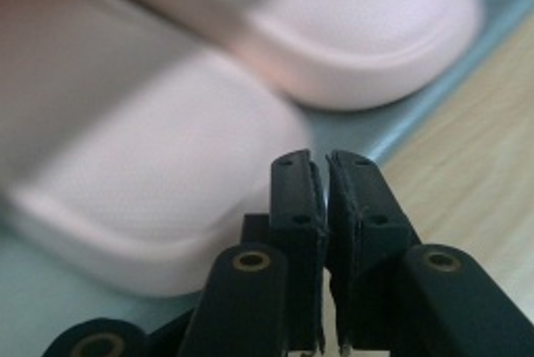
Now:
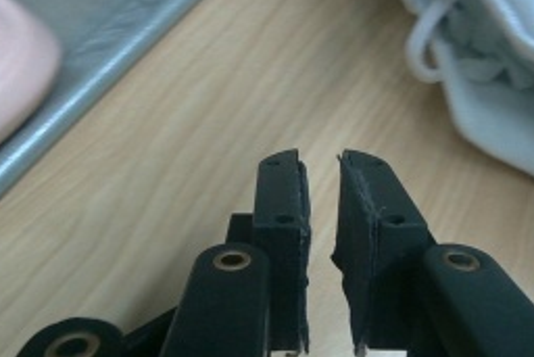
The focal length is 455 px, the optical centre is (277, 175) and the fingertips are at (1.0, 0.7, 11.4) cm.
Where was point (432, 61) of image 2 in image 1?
out of view
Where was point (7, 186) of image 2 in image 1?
[421, 122]
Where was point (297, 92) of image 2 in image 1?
out of view
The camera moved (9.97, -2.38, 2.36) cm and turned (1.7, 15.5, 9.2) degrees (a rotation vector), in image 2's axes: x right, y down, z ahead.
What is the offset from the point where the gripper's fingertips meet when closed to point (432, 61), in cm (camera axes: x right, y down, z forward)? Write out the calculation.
In image 1: out of view, so can't triangulate
Estimated depth ≈ 17.4 cm
Right of the camera = (x − centre x) × depth ÷ focal length = (432 − 277) × 17.4 ÷ 455 = 5.9 cm
Down from the camera = (y − centre y) × depth ÷ focal length = (61 − 175) × 17.4 ÷ 455 = -4.4 cm
Offset = (right, down, depth) − fingertips = (5.9, -4.4, 17.4) − (1.0, 0.7, 11.4) = (4.9, -5.1, 6.0) cm
Between the fingers? no
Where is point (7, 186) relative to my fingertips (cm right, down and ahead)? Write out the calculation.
In image 1: (421, 122)
Lens distortion: small
With the camera's turn undone = (421, 122) rotated by (-1.7, -15.5, -9.2) degrees = (285, 126)
Shift in x = 285 − 7 = 278 px
Pixels from centre = 285 − 277 = 8 px
Depth = (focal length × move right − pixels from centre × move ahead) ÷ shift = (455 × 9.97 − 8 × 2.36) ÷ 278 = (4536.35 − 18.88) ÷ 278 = 4517.47 ÷ 278 = 16.2 cm
Right of the camera = (x − centre x) × depth ÷ focal length = (7 − 277) × 16.2 ÷ 455 = -9.6 cm
Down from the camera = (y − centre y) × depth ÷ focal length = (186 − 175) × 16.2 ÷ 455 = 0.4 cm
Offset = (right, down, depth) − fingertips = (-9.6, 0.4, 16.2) − (1.0, 0.7, 11.4) = (-10.6, -0.3, 4.8) cm
Between the fingers? no
